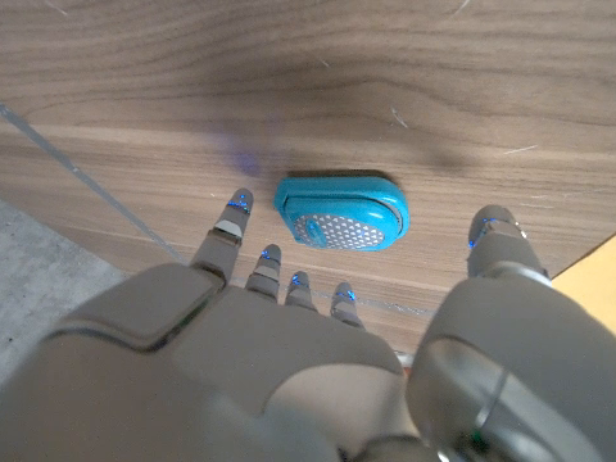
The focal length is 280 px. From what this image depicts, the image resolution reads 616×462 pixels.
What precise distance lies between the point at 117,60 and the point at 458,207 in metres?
0.207

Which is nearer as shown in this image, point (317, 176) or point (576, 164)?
point (576, 164)

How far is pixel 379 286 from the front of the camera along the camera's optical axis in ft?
1.039

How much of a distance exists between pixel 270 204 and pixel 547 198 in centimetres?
18.2

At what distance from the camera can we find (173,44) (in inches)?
5.43

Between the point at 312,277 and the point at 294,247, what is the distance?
2.79 inches

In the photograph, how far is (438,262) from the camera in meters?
0.242

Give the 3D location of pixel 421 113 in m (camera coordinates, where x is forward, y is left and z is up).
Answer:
(0.133, -0.053, 0.050)

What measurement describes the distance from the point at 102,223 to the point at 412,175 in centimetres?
38.4

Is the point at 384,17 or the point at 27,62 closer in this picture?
the point at 384,17

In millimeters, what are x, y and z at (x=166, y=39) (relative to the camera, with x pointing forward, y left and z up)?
(137, 64, 81)

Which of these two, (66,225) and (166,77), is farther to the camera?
(66,225)

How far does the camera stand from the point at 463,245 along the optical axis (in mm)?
212

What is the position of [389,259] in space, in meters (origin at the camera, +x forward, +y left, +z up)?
(0.259, -0.076, -0.025)

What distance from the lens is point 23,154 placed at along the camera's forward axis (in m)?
0.267

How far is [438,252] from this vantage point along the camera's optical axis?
228 millimetres

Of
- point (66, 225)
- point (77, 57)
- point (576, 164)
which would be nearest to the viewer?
point (576, 164)

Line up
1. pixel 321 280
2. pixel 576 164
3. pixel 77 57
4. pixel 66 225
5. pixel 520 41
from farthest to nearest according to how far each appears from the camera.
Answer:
pixel 66 225 → pixel 321 280 → pixel 77 57 → pixel 576 164 → pixel 520 41

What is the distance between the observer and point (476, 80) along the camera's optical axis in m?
0.115

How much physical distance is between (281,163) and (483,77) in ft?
0.378

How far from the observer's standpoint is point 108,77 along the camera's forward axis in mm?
165

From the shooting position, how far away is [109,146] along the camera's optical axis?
221mm
